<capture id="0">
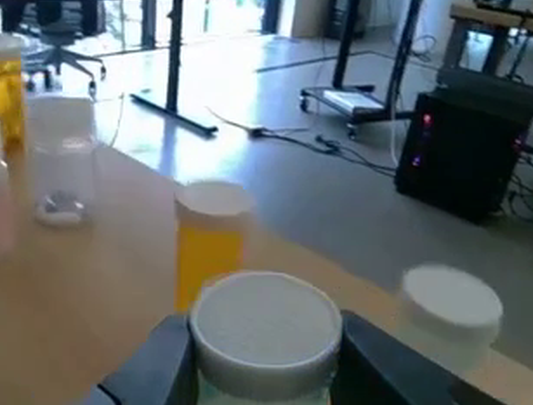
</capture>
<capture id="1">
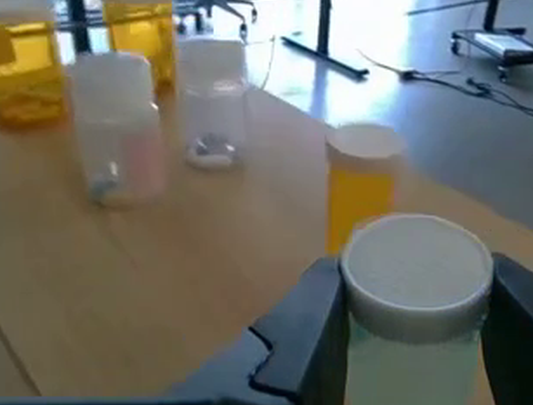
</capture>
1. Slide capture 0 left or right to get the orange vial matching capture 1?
Right
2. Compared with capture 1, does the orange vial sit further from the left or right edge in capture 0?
Right
